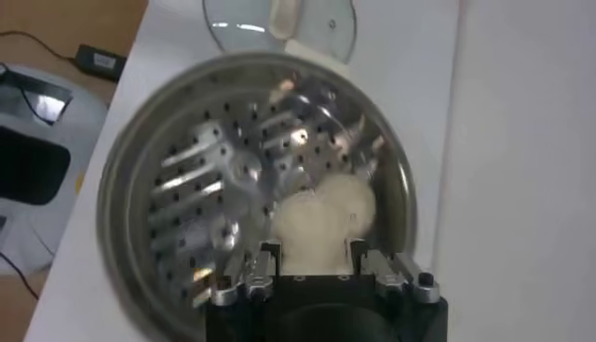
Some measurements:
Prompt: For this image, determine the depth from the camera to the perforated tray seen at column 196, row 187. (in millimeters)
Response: 328 millimeters

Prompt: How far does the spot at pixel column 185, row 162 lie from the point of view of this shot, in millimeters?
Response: 329 millimeters

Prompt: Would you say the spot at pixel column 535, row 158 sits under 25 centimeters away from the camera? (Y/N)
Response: N

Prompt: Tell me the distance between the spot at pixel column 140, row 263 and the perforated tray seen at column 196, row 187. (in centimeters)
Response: 9.0 centimeters

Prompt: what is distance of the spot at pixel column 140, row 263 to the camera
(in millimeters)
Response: 297 millimeters

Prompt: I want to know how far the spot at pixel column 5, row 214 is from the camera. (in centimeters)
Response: 81.3 centimeters

